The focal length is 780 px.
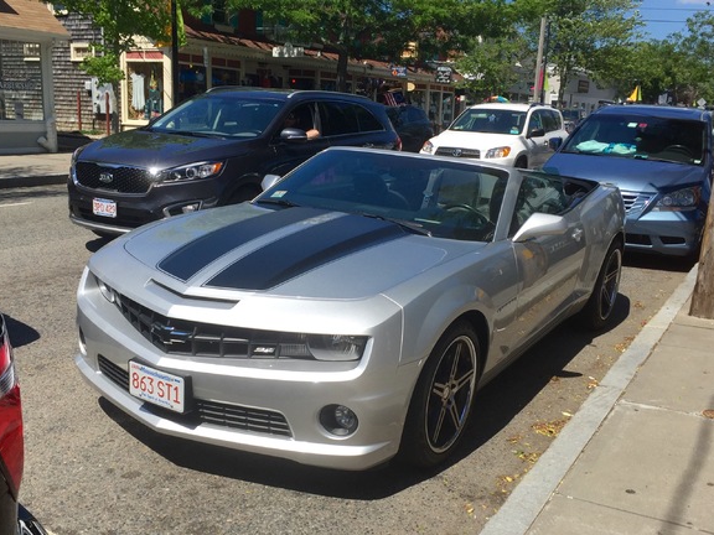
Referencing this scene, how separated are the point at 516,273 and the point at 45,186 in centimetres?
1152

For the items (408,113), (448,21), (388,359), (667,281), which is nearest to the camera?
(388,359)

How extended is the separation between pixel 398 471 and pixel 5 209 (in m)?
8.75

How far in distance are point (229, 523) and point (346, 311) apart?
1.02 meters

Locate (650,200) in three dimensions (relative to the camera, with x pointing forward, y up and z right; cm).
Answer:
(868, 74, 323)

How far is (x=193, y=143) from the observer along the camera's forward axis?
802 cm

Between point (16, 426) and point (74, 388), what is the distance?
263cm

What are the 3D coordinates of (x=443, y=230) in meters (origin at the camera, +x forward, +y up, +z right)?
(4.47, 0.21, 0.49)

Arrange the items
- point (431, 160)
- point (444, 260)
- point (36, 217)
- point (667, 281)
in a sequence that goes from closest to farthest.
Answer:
point (444, 260)
point (431, 160)
point (667, 281)
point (36, 217)

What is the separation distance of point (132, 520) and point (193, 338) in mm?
804

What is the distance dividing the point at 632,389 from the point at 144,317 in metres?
3.12

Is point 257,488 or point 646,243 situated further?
point 646,243

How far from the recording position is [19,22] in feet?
58.0

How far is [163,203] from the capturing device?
7384 millimetres

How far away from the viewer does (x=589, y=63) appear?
43535 mm

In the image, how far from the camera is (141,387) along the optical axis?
11.3 ft

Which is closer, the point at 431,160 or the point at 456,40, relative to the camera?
the point at 431,160

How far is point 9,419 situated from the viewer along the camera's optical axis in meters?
2.05

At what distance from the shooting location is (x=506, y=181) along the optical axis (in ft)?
16.0

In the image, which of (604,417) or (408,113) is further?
(408,113)

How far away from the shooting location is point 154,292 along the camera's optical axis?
355cm

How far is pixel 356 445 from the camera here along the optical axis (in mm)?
3319

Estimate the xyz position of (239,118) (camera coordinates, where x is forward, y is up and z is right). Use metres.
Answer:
(8.66, 1.66, -1.30)
